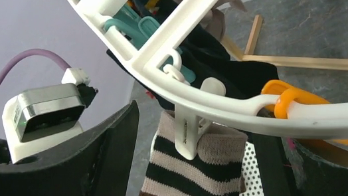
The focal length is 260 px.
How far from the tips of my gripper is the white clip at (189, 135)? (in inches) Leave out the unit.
0.6
